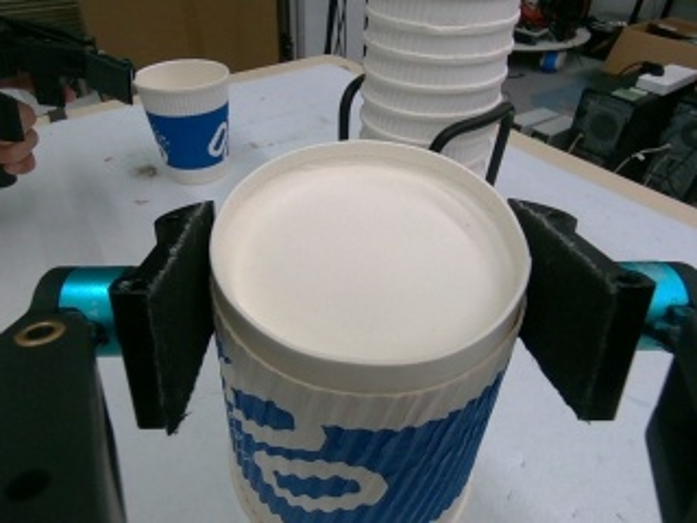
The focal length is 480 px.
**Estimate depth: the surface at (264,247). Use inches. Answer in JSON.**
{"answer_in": 3.5}

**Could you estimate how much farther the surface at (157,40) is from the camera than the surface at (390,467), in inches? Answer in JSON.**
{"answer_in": 66.8}

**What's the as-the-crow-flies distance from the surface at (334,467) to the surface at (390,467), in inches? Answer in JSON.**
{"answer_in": 0.4}

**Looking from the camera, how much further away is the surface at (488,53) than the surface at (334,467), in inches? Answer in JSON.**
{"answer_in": 5.7}

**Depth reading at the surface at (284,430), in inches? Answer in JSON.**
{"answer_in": 3.3}

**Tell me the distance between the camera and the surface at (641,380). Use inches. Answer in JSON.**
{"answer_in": 11.0}

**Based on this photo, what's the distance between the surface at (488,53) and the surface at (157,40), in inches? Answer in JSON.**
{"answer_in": 75.0}

